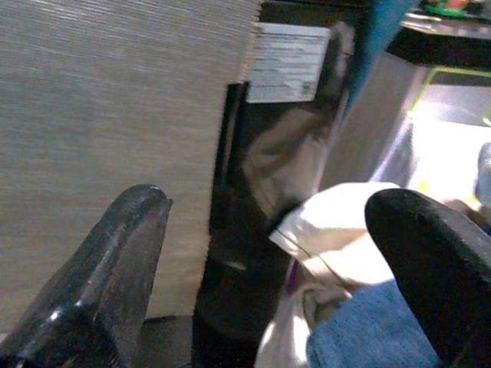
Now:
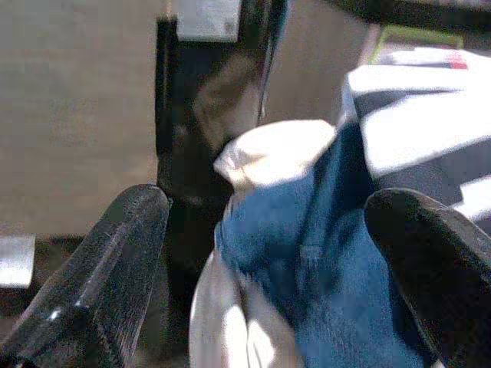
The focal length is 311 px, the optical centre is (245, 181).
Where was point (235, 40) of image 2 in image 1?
[309, 100]
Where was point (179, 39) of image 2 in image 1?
[248, 102]
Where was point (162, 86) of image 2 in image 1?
[223, 156]
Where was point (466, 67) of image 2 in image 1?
out of view
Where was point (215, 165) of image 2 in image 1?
[271, 238]
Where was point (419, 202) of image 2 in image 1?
on the gripper
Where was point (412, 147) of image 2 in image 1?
out of view
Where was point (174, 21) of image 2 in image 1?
[247, 84]
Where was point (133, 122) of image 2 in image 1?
[186, 199]
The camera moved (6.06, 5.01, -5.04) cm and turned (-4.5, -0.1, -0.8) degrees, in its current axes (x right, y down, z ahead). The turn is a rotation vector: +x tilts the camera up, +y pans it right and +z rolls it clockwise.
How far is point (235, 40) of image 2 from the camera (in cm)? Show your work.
Same point in image 1: (309, 100)
Lens distortion: small
With the camera's turn undone = (309, 100) rotated by (4.5, 0.1, 0.8) degrees = (312, 74)
Parallax in x = 312 - 235 = 77 px
Pixels from centre = 312 - 245 = 67 px
Depth = (focal length × move right - pixels from centre × move ahead) / parallax = (311 × 6.06 - 67 × (-5.04)) / 77 = (1884.66 - (-337.68)) / 77 = 2222.34 / 77 = 28.9 cm
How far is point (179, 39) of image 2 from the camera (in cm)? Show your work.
Same point in image 1: (248, 102)
Lens distortion: small
With the camera's turn undone = (248, 102) rotated by (4.5, 0.1, 0.8) degrees = (250, 75)
Parallax in x = 250 - 179 = 71 px
Pixels from centre = 250 - 245 = 5 px
Depth = (focal length × move right - pixels from centre × move ahead) / parallax = (311 × 6.06 - 5 × (-5.04)) / 71 = (1884.66 - (-25.2)) / 71 = 1909.86 / 71 = 26.9 cm
